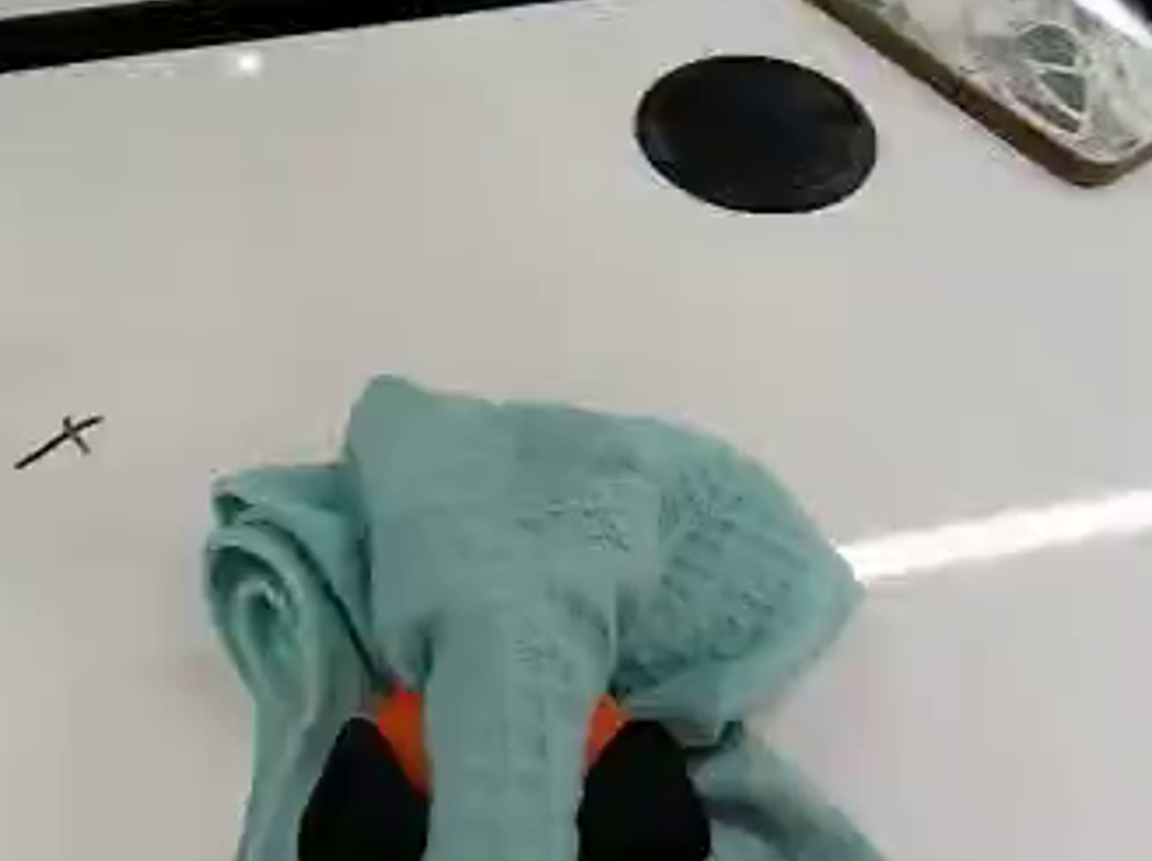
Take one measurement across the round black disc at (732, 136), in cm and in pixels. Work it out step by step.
Real size ≈ 9.1 cm
Edges: (635, 136), (877, 136)
Size in pixels = 877 - 635 = 242 px
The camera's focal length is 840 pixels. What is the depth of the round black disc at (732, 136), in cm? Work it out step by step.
Depth = focal length * real size / size in pixels = 840 * 9.1 / 242 = 31.6 cm
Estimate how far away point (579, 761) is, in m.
0.127
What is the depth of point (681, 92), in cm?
32.3
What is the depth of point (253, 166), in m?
0.302
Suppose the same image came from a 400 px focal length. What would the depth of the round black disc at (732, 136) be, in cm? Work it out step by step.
Depth = focal length * real size / size in pixels = 400 * 9.1 / 242 = 15.0 cm
